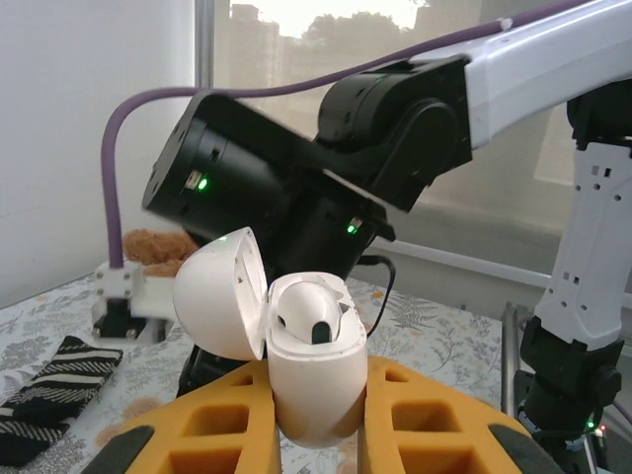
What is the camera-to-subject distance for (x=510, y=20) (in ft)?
0.763

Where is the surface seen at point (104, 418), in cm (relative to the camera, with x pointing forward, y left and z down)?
(42.1, 22.7, 19.8)

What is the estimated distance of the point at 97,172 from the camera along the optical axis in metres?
0.747

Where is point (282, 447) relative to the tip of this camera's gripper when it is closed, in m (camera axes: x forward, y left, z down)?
(0.314, 0.032, 0.188)

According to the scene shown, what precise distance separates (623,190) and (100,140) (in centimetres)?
79.9

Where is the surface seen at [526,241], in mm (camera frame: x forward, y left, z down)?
(763, -425, 8)

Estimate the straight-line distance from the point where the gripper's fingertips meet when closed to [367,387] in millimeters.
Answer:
19

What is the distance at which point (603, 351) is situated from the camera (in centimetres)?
37.7

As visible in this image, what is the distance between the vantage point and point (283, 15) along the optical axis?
81.9cm

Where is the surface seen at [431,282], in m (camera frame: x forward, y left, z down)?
(0.863, -0.265, 0.102)

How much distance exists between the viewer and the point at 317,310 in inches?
2.94

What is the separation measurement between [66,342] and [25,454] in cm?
17.1

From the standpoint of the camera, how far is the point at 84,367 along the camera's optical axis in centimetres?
46.8

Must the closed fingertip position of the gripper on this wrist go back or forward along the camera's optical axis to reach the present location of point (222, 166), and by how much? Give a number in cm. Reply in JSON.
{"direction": "forward", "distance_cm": 8.4}

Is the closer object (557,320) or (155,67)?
(557,320)

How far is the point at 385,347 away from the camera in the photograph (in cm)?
59.3

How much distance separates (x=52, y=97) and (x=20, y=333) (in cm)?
38.3

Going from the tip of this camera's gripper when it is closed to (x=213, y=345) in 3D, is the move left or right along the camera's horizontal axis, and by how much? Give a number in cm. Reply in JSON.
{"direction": "left", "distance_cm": 2.3}

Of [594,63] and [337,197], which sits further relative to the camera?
[594,63]

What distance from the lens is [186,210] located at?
0.180m

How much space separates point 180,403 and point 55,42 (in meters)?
0.765

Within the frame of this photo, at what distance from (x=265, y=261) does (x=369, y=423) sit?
0.161m

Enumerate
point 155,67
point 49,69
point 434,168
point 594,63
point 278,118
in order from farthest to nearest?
point 278,118
point 155,67
point 49,69
point 594,63
point 434,168

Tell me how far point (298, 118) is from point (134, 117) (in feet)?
1.141

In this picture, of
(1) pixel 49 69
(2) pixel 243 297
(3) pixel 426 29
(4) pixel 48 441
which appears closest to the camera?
(2) pixel 243 297

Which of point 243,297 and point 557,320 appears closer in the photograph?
point 243,297

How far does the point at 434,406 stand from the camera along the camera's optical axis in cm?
7.1
